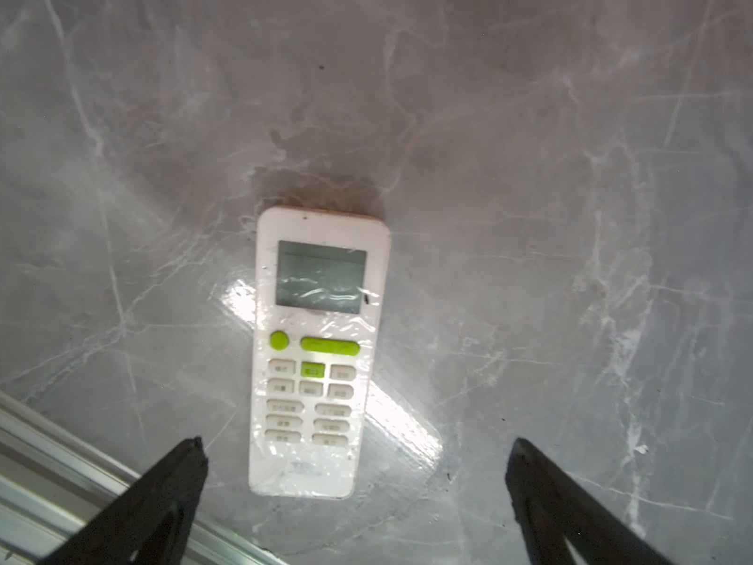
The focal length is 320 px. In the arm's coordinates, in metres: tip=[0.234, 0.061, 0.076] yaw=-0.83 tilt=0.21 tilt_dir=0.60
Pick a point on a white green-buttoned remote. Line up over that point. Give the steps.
White green-buttoned remote: pixel (316, 352)
Spot straight below the gripper: (349, 362)
Gap right in the image ≈ -0.015 m
Gap up in the image ≈ 0.004 m
Image right, in the arm's axes = (cos(yaw), sin(yaw)) = (cos(-0.83), sin(-0.83)) = (0.675, -0.738)
Image up, in the arm's axes = (-sin(yaw), cos(yaw)) = (0.738, 0.675)
Move = gap right × image right + gap up × image up = -0.015 × (0.675, -0.738) + 0.004 × (0.738, 0.675) = (-0.007, 0.014) m
Target = tip + move = (0.234, 0.061) + (-0.007, 0.014) = (0.227, 0.075) m
Distance to move = √((-0.007)² + 0.014²) = 0.016 m
Lined up already (within 0.02 m)? 0.016 < 0.02, so yes
